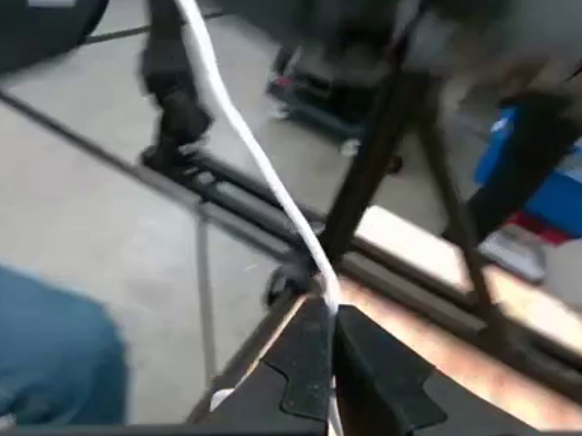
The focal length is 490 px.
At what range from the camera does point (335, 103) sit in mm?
2523

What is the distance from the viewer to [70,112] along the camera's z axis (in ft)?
6.786

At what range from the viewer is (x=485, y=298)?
53.5 centimetres

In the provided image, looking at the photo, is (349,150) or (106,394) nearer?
(106,394)

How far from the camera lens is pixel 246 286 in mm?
1574

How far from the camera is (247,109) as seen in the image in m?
2.503

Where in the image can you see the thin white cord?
[259,162]

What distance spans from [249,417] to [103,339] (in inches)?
20.22

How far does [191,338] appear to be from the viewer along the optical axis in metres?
1.357

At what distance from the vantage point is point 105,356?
52.0 cm

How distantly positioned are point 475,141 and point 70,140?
2.171 m

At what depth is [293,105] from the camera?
8.102 feet

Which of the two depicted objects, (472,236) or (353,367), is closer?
(353,367)

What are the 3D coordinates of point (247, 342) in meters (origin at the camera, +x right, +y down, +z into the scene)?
(-0.043, 0.124, 0.480)

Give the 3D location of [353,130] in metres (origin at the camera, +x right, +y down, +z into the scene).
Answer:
(0.306, -0.422, 2.415)

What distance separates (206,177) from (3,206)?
1204 millimetres

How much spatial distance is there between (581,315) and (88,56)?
250.9 centimetres

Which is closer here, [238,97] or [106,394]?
[106,394]
